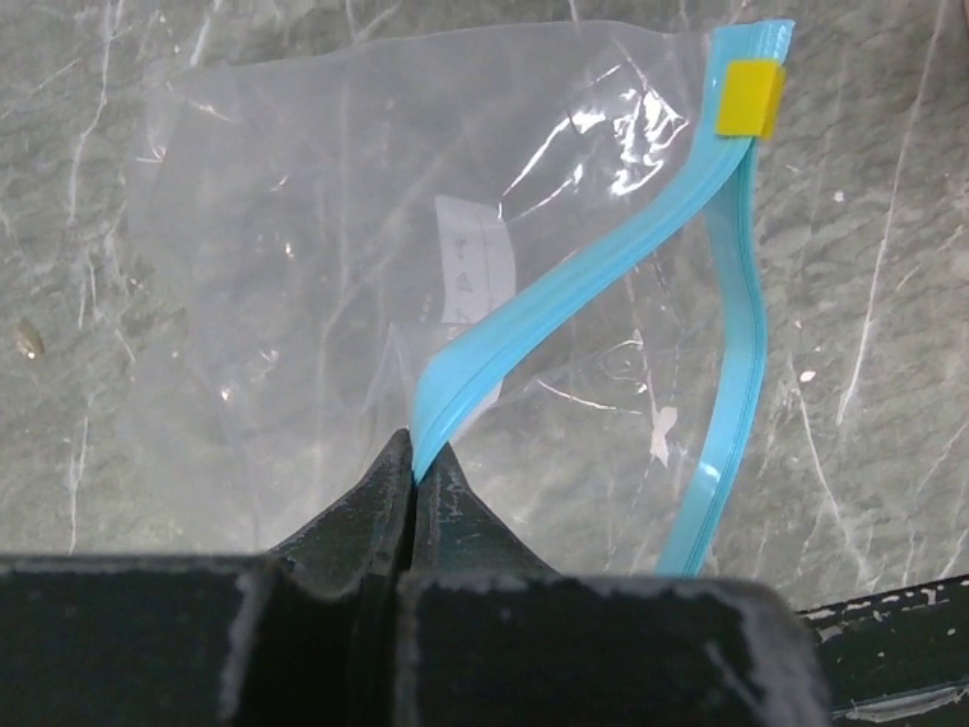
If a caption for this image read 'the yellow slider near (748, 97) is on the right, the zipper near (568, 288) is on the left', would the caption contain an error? no
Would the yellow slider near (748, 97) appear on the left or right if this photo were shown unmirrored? right
